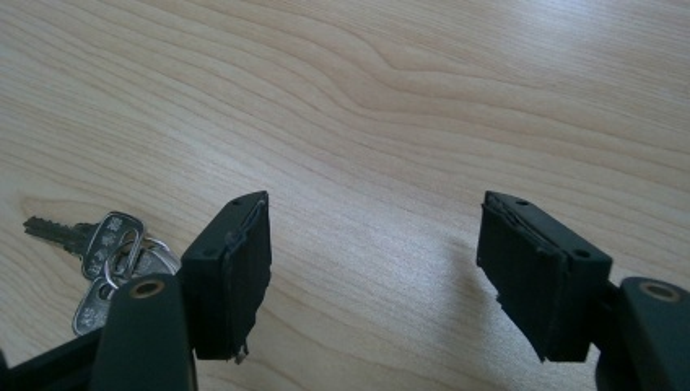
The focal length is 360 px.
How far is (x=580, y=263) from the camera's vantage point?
0.208 ft

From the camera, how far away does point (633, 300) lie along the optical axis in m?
0.058

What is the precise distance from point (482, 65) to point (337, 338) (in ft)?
0.407

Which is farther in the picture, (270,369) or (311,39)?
(311,39)

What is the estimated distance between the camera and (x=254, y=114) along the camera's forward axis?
0.486 feet

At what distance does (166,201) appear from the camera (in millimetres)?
134

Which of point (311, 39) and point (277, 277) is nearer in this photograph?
point (277, 277)

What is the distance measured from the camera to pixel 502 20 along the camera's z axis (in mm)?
161

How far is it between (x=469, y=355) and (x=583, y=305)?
49 millimetres

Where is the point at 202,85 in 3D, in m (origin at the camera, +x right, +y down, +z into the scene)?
(-0.063, -0.049, 0.157)

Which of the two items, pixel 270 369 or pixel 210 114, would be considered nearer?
pixel 270 369

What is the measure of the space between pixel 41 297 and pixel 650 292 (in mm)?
169

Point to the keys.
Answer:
[109, 261]

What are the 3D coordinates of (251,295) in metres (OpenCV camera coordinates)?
(-0.021, 0.022, 0.078)

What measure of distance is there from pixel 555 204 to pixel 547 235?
6.2 cm

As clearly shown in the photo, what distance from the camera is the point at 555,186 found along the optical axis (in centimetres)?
12.6

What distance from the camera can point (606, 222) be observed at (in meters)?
0.120

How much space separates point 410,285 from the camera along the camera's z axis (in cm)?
11.5
